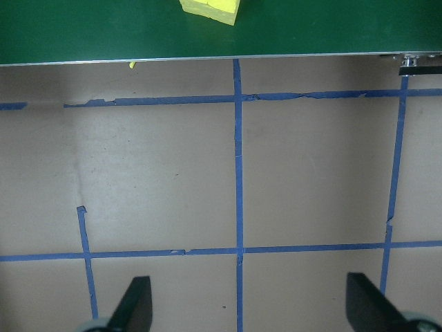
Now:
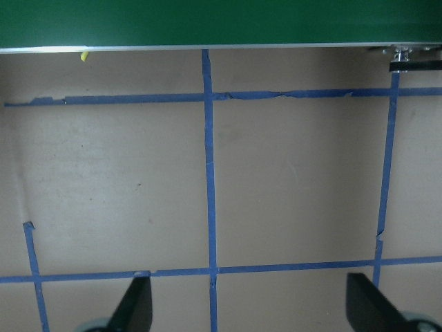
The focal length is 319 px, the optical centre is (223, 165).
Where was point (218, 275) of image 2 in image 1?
[244, 254]
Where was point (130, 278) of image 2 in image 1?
[168, 256]
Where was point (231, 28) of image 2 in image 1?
[261, 41]
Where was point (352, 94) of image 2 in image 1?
[366, 95]
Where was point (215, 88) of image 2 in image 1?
[244, 90]
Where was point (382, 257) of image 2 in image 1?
[392, 241]
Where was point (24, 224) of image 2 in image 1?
[78, 208]
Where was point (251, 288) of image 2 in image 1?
[273, 266]
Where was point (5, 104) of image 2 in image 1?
[64, 105]
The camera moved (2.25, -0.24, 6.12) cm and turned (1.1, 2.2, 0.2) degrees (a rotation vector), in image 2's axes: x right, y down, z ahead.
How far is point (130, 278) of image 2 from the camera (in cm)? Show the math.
In image 1: (168, 256)
Lens distortion: small
Without the rotation = (168, 256) rotated by (-1.1, -2.2, -0.2) degrees = (155, 264)
Shift in x = 155 - 130 = 25 px
Pixels from centre = 155 - 223 = -68 px
Depth = (focal length × move right - pixels from centre × move ahead) / shift = (319 × 2.25 - (-68) × 6.12) / 25 = (717.75 - (-416.16)) / 25 = 1133.91 / 25 = 45.4 cm
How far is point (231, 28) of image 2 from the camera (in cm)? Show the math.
In image 1: (261, 41)
Lens distortion: small
Without the rotation = (261, 41) rotated by (-1.1, -2.2, -0.2) degrees = (248, 48)
Shift in y = 48 - 28 = 20 px
Pixels from centre = 48 - 165 = -117 px
Depth = (focal length × move down - pixels from centre × move ahead) / shift = (319 × (-0.24) - (-117) × 6.12) / 20 = (-76.56 - (-716.04)) / 20 = 639.48 / 20 = 32.0 cm
